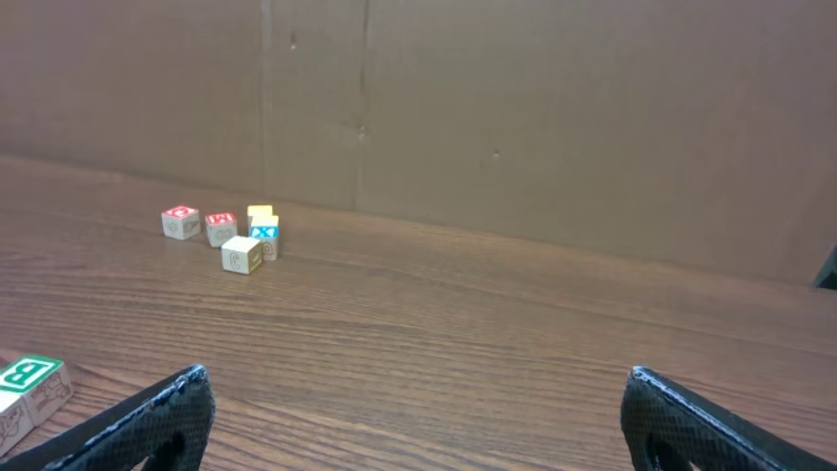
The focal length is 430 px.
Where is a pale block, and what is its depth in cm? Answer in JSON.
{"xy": [242, 247], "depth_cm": 45.1}
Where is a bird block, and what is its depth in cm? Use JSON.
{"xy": [266, 223], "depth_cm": 50.8}
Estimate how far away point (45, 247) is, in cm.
46.4
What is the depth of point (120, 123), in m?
0.662
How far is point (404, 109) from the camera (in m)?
0.575
